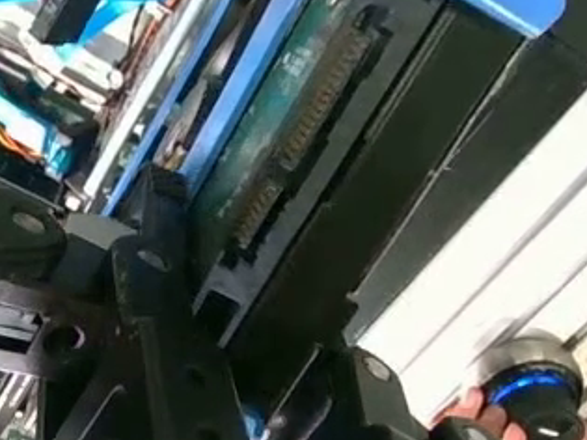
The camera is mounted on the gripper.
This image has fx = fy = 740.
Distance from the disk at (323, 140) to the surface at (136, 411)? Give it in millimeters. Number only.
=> 51
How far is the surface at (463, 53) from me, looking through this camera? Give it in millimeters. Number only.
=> 107
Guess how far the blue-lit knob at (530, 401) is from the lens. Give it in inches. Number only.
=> 18.5
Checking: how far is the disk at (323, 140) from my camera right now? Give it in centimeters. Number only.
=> 11.3
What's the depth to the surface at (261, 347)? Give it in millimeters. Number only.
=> 118
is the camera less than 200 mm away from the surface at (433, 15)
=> Yes
